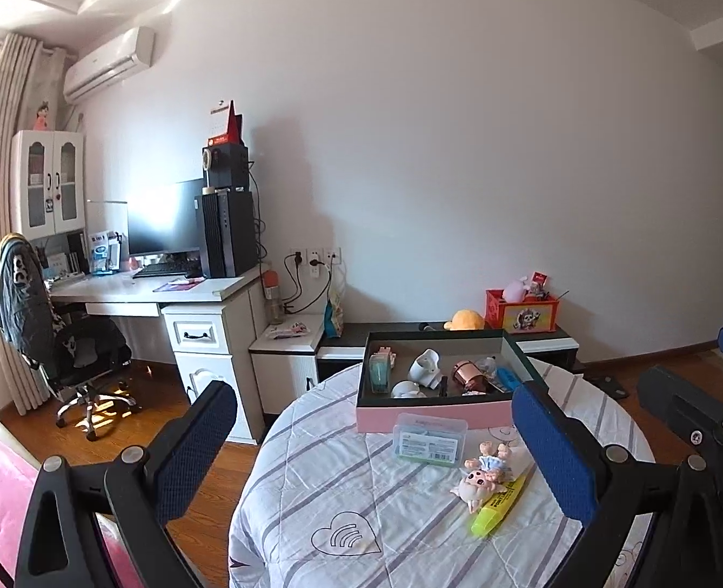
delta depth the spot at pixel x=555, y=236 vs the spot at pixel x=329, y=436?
The spot at pixel x=555, y=236 is farther by 1.10 meters.
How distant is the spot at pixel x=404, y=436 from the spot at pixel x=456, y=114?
Roughly 1.55 meters in a straight line.
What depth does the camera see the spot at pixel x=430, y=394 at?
It's 0.53 meters away.
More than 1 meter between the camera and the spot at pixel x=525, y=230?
yes
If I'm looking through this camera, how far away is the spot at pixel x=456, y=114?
1.44 meters from the camera.
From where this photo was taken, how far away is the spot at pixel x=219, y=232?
It's roughly 1.32 meters from the lens.
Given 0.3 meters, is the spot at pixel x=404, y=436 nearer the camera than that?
no
